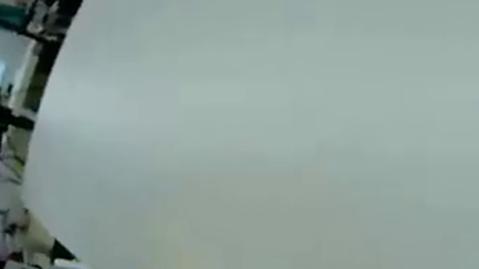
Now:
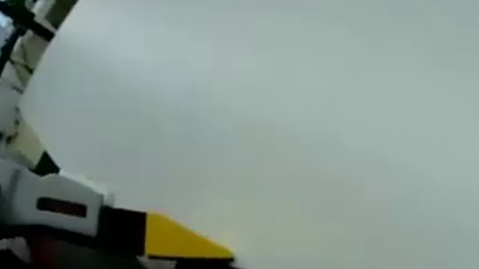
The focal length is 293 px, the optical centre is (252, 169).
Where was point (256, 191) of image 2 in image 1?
[215, 232]
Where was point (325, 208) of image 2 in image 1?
[271, 234]
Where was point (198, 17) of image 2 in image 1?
[141, 84]
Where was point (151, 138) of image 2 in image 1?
[129, 205]
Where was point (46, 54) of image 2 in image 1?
[31, 143]
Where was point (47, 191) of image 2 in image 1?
out of view
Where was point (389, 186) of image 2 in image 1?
[320, 199]
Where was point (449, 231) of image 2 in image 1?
[387, 225]
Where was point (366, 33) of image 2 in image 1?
[274, 58]
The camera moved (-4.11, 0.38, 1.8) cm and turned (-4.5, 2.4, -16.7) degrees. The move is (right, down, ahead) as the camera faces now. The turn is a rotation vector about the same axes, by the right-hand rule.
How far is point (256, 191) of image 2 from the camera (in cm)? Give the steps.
In image 1: (215, 232)
Lens distortion: small
Without the rotation = (215, 232) rotated by (4.5, -2.4, 16.7) degrees = (190, 194)
Disparity in x = 190 − 256 = -66 px
Pixels from centre = 190 − 252 = -62 px
Depth = (focal length × move right − pixels from centre × move ahead) ÷ disparity = (293 × (-4.11) − (-62) × 1.8) ÷ (-66) = (-1204.23 − (-111.6)) ÷ (-66) = -1092.63 ÷ (-66) = 16.6 cm
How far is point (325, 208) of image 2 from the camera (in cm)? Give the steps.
In image 1: (271, 234)
Lens distortion: small
Without the rotation = (271, 234) rotated by (4.5, -2.4, 16.7) degrees = (243, 211)
Disparity in x = 243 − 325 = -82 px
Pixels from centre = 243 − 252 = -9 px
Depth = (focal length × move right − pixels from centre × move ahead) ÷ disparity = (293 × (-4.11) − (-9) × 1.8) ÷ (-82) = (-1204.23 − (-16.2)) ÷ (-82) = -1188.03 ÷ (-82) = 14.5 cm
